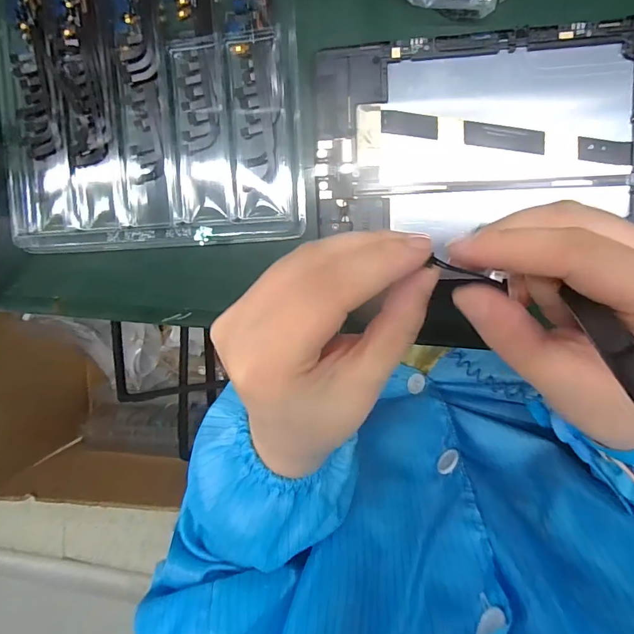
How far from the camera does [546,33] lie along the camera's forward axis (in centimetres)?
20.1

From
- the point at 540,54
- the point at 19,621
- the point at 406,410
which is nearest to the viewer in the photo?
the point at 540,54

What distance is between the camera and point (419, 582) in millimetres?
249

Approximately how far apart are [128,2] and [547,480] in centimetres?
44.6

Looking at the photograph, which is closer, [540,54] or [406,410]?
[540,54]

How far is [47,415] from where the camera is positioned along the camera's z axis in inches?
27.66

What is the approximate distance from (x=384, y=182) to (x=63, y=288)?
0.867ft

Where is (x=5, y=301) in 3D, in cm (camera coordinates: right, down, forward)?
(-25.5, -1.8, 35.6)

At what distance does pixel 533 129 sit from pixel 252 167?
0.596 ft

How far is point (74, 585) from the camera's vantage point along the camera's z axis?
3.709 ft

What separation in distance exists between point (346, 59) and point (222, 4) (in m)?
0.106

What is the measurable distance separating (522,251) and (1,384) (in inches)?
28.35

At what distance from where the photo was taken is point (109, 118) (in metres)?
0.285

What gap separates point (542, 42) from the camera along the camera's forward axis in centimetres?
20.4

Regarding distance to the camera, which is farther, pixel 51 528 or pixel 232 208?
pixel 51 528

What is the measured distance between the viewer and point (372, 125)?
23.5cm

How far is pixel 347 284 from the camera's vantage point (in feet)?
0.418

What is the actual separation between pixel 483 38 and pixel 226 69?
0.169 m

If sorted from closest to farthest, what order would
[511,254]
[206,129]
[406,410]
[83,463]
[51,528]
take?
[511,254], [206,129], [406,410], [83,463], [51,528]

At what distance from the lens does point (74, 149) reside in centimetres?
29.4

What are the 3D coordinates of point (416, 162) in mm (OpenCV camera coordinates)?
(62, -96, 234)

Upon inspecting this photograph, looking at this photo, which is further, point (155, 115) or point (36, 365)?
point (36, 365)

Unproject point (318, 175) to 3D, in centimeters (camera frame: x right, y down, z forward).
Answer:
(0.2, -9.1, 24.7)
